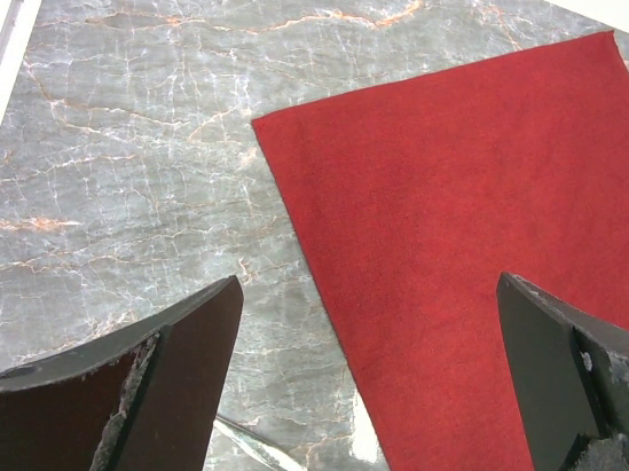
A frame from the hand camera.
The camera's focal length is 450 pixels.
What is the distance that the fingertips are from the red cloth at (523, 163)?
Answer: 15.7 in.
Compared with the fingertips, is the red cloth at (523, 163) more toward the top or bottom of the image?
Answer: Top.
